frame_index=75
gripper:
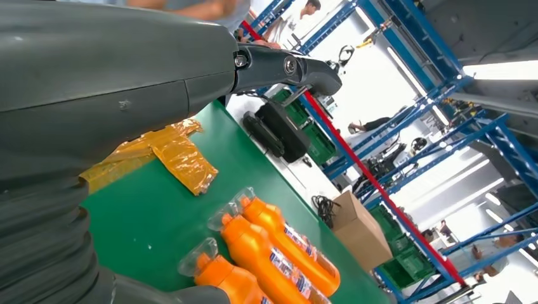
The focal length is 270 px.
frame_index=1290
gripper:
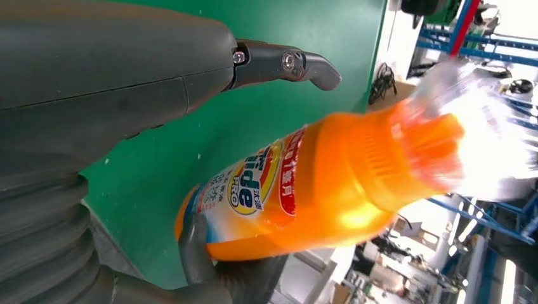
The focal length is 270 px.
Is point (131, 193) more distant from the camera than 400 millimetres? Nope
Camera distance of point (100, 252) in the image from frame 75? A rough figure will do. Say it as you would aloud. Three hundred twenty millimetres
